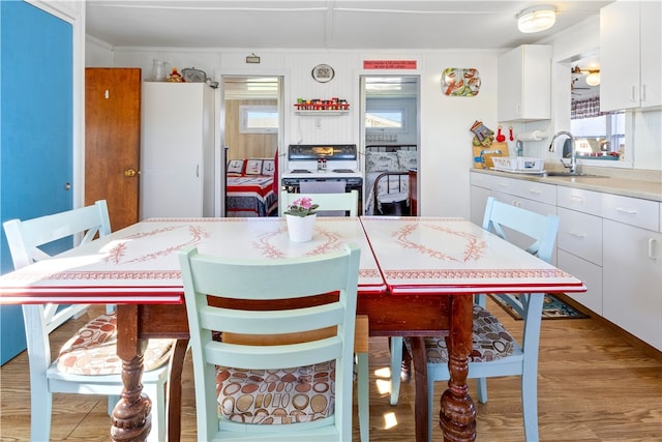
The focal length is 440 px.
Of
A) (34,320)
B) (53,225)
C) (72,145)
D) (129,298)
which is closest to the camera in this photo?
(129,298)

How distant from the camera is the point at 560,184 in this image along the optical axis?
303 centimetres

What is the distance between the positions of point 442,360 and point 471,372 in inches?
3.8

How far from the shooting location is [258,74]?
4.79m

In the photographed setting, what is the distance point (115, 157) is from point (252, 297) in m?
3.90

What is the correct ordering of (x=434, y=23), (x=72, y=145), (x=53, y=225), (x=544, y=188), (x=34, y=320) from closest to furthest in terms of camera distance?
(x=34, y=320) → (x=53, y=225) → (x=72, y=145) → (x=544, y=188) → (x=434, y=23)

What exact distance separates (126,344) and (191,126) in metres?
3.59

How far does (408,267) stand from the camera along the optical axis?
1.24 meters

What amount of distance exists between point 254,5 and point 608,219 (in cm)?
290

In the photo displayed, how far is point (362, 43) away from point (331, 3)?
1.25m

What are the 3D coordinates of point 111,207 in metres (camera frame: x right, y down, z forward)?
(-2.11, -0.13, 4.23)

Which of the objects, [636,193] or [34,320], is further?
[636,193]

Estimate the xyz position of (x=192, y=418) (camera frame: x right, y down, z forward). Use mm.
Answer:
(-555, 794, 1771)

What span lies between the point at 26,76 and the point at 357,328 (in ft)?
7.41

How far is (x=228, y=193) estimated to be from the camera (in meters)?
5.68

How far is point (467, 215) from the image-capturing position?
4.98 metres

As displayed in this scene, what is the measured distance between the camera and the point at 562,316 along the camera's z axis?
293 cm

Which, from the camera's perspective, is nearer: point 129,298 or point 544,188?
point 129,298

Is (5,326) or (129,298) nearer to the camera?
(129,298)

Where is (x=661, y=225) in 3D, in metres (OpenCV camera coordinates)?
(1.59, 0.02, 2.12)

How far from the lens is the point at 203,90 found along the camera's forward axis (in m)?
4.38

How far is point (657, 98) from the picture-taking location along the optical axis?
2.60m

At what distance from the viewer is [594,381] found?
2072 millimetres
